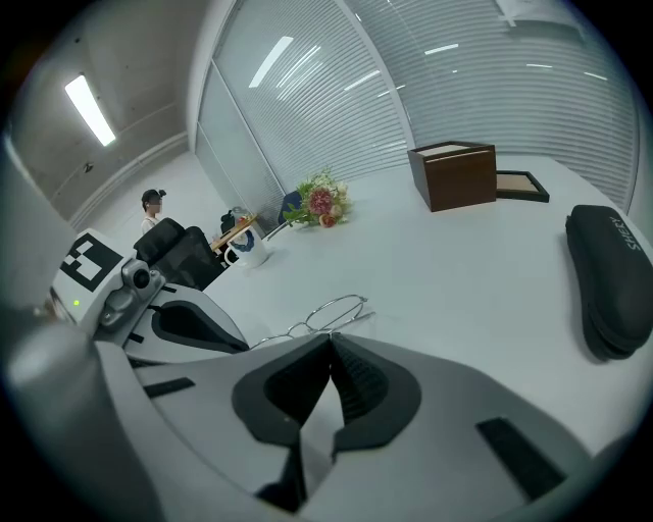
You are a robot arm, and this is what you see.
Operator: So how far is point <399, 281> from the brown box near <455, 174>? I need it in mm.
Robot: 200mm
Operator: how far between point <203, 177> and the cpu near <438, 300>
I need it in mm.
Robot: no cpu in view
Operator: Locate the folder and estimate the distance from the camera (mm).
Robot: no folder in this image
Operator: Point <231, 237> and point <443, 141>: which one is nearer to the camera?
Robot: point <443, 141>
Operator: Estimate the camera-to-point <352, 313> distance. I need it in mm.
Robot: 160mm
